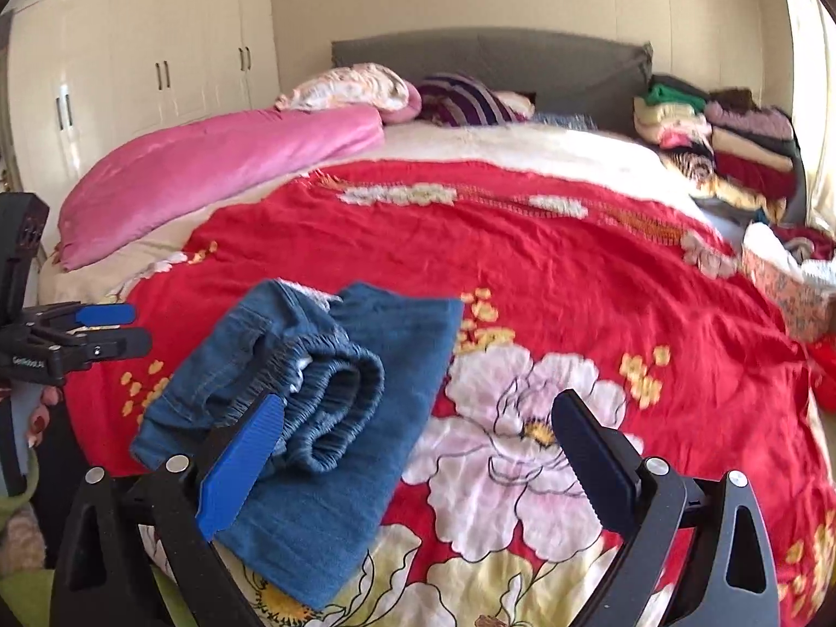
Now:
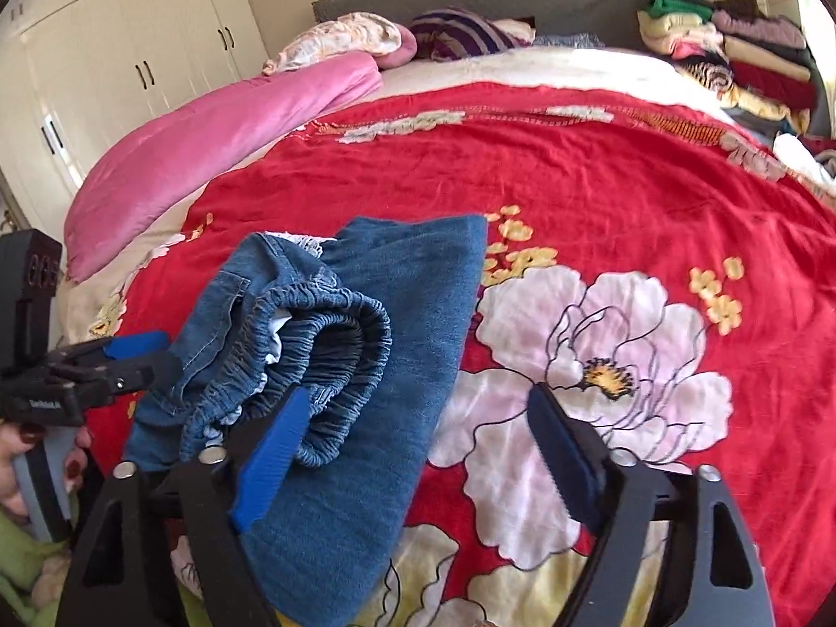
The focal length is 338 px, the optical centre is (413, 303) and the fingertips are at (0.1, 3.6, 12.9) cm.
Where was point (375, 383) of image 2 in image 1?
[369, 417]
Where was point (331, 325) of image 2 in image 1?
[341, 370]
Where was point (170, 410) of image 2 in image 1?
[186, 415]
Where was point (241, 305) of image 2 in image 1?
[263, 341]
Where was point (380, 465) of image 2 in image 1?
[367, 476]
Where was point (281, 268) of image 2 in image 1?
[300, 317]
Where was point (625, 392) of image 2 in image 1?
[554, 443]
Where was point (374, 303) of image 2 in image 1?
[376, 358]
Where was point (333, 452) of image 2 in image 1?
[332, 463]
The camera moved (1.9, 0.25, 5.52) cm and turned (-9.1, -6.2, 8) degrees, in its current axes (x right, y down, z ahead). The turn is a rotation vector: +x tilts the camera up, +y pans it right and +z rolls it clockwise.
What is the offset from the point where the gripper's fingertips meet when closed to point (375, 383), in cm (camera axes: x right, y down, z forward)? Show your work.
Match in image 1: (369, 417)
Lens distortion: small
Without the rotation = (369, 417) rotated by (9.1, 6.2, -8) degrees = (419, 362)
Parallax in x = 419 - 375 = 44 px
Pixels from centre = 419 - 413 = 6 px
Depth = (focal length * move right - pixels from centre * move ahead) / parallax = (338 * 1.9 - 6 * 5.52) / 44 = (642.2 - 33.12) / 44 = 609.08 / 44 = 13.8 cm
Right of the camera = (x - centre x) * depth / focal length = (375 - 413) * 13.8 / 338 = -1.6 cm
Down from the camera = (y - centre y) * depth / focal length = (383 - 303) * 13.8 / 338 = 3.3 cm
From the fingertips = (right, down, depth) - fingertips = (-1.6, 3.3, 13.8) - (0.1, 3.6, 12.9) = (-1.7, -0.3, 0.9) cm
Would closing now pinch that exact spot? maybe
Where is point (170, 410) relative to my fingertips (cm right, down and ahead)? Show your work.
Match in image 1: (186, 415)
Lens distortion: too large to triangulate
Estimated depth ~ 14.6 cm
Right of the camera ~ -13.7 cm
Down from the camera ~ 6.0 cm
From the fingertips = (right, down, depth) - fingertips = (-13.7, 6.0, 14.6) - (0.1, 3.6, 12.9) = (-13.8, 2.4, 1.7) cm
Would closing now pinch that exact spot? no
